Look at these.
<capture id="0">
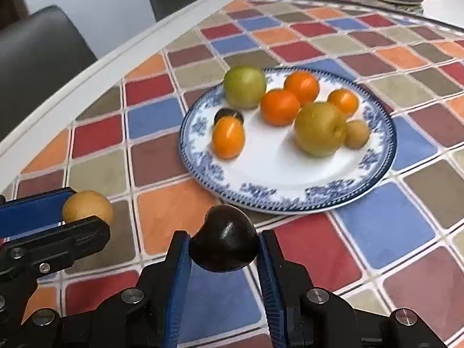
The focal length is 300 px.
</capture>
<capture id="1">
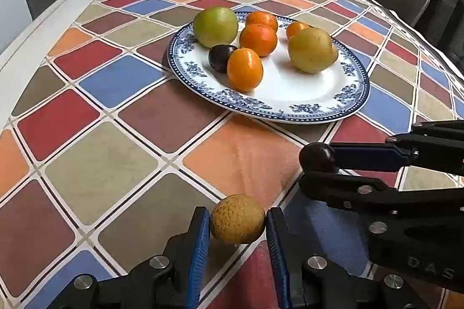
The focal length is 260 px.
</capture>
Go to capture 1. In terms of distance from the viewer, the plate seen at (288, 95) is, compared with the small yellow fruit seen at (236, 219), farther.
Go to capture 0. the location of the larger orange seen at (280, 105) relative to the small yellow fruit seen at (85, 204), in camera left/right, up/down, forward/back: 12 centimeters right, 7 centimeters up and 16 centimeters forward
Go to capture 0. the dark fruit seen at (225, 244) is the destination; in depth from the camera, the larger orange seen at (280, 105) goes closer
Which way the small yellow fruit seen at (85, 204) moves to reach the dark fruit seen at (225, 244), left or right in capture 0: right.
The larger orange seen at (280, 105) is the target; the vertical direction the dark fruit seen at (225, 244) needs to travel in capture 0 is up.
